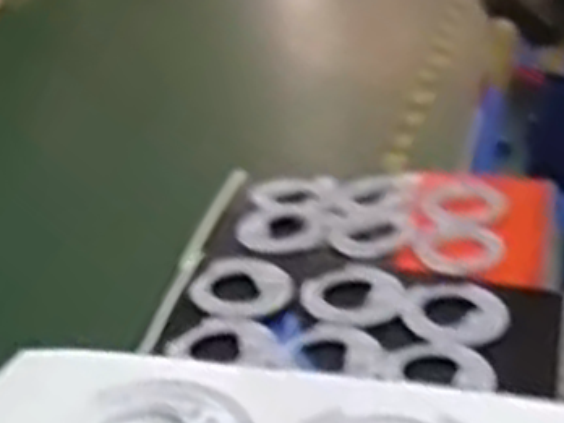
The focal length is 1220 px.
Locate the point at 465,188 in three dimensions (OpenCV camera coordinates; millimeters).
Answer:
(291, -36, 1918)

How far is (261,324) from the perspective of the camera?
5.185 feet

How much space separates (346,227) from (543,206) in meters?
0.31

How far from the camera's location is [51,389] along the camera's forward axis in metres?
0.82

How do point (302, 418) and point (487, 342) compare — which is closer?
point (302, 418)

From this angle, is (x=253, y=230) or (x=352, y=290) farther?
(x=253, y=230)

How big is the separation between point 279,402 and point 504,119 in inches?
61.98

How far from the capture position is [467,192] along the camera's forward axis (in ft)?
6.28

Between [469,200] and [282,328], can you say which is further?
[469,200]

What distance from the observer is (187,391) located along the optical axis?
2.506ft

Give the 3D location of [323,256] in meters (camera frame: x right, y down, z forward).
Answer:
(0.063, 0.069, 1.860)

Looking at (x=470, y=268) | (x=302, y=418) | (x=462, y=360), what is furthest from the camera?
(x=470, y=268)

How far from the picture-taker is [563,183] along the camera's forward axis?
216.8 centimetres

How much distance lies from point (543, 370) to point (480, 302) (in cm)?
13.6

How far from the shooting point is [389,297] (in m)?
1.62

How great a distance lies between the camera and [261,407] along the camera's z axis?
743 millimetres

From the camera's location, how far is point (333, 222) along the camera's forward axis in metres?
1.93

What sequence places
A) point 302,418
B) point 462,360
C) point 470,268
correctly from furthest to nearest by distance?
point 470,268, point 462,360, point 302,418

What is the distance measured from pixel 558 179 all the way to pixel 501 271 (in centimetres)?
50.3

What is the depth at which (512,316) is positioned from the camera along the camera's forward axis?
1585 millimetres

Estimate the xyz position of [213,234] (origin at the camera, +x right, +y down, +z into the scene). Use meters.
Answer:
(-0.108, 0.036, 1.919)

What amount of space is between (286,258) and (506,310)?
39.7cm

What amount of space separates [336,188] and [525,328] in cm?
53.7
